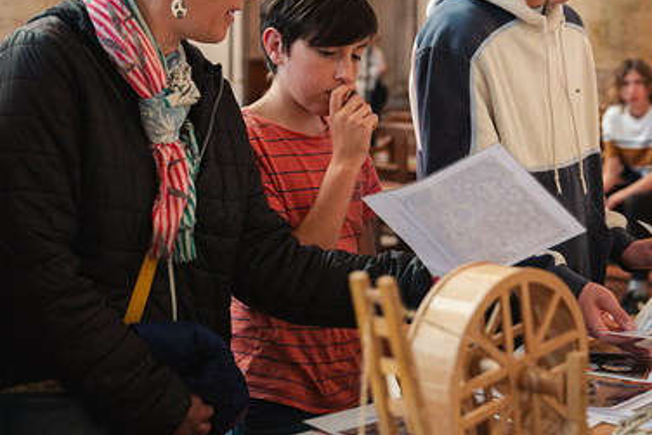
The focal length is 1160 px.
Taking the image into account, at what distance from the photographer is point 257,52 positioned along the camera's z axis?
13497mm

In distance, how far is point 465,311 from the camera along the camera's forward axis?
46.4 inches

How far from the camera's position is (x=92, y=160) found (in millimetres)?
1664

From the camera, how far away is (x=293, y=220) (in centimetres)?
234

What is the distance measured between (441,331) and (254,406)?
44.2 inches

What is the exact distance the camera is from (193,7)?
175 centimetres

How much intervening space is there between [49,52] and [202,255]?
1.32ft

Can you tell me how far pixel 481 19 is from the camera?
2.17m

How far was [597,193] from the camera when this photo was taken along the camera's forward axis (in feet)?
7.87

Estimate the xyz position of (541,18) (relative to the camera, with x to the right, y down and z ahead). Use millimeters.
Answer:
(417, -385, 2222)

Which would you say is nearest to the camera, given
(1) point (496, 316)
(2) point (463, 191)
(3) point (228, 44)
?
(1) point (496, 316)

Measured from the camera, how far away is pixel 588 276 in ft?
7.72

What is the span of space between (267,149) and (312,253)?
1.29 feet

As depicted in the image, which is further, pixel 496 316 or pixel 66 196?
pixel 66 196

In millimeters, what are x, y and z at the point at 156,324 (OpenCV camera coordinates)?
(-247, 157, 1696)

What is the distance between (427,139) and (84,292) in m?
0.78

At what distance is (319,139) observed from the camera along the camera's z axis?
2426 mm

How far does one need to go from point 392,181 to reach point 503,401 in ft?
22.0

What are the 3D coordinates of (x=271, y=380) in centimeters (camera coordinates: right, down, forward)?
(-11, 31, 223)

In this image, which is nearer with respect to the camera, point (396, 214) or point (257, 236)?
point (396, 214)

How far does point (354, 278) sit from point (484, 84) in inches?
42.7

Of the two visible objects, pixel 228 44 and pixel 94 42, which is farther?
pixel 228 44

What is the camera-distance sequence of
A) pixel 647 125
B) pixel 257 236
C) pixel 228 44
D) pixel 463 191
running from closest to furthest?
pixel 463 191
pixel 257 236
pixel 647 125
pixel 228 44
